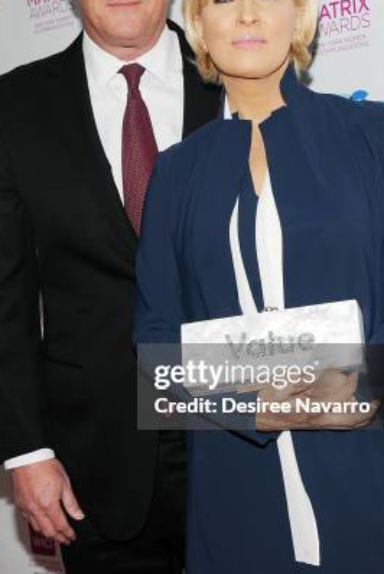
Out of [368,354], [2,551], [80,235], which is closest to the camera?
[368,354]

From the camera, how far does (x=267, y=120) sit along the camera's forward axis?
1.82 meters

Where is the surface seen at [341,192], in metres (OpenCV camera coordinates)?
(0.25, -0.16, 1.74)

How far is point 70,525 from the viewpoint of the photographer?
226cm

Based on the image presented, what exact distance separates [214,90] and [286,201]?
0.57 meters

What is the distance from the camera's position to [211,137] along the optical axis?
74.6 inches

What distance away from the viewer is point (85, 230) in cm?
214

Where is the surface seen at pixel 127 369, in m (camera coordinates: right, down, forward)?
(-0.13, 0.17, 2.17)

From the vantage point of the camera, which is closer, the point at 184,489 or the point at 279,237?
the point at 279,237

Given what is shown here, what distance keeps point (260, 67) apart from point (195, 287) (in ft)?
1.32

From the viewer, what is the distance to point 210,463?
1.85 meters

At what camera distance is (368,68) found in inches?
95.3

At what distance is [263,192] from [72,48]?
77cm

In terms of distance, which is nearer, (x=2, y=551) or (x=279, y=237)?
(x=279, y=237)

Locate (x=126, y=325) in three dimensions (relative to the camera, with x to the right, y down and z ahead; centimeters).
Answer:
(-14, 8, 216)

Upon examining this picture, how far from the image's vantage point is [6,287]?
2.27 meters

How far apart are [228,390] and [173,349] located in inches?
6.0

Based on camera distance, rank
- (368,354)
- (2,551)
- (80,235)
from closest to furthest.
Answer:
1. (368,354)
2. (80,235)
3. (2,551)

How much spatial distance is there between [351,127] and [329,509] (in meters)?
0.65

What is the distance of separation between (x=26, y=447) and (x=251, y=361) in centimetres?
75

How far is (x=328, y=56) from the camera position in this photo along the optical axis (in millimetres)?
2485

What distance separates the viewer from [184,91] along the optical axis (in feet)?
7.33

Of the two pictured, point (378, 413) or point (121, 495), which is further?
point (121, 495)
